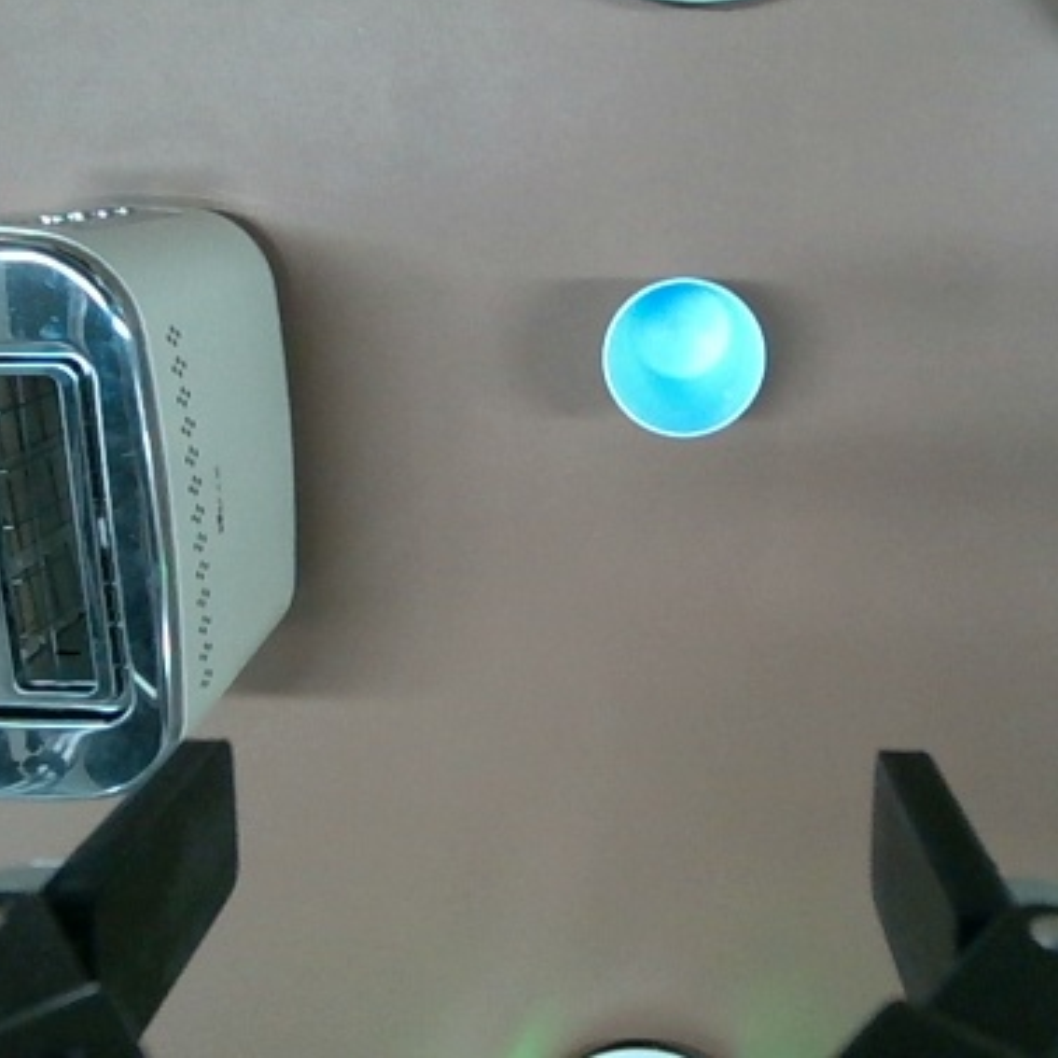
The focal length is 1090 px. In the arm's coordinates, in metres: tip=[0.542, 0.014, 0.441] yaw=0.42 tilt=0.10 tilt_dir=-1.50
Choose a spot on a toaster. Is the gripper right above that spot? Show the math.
Toaster: at (90, 356)
Where the gripper would land: (632, 372)
Error right in the picture ≈ -0.211 m
Error up in the picture ≈ 0.033 m
Picture right, in the arm's axes = (cos(yaw), sin(yaw)) = (cos(0.42), sin(0.42)) = (0.913, 0.408)
Picture up, in the arm's axes = (-sin(yaw), cos(yaw)) = (-0.408, 0.913)
Move = error right × picture right + error up × picture up = -0.211 × (0.913, 0.408) + 0.033 × (-0.408, 0.913) = (-0.206, -0.056) m
New position = tip + move = (0.542, 0.014) + (-0.206, -0.056) = (0.336, -0.042) m
Distance to move = √((-0.206)² + (-0.056)²) = 0.213 m
Lined up (within 0.02 m)? 0.213 ≥ 0.02, so no
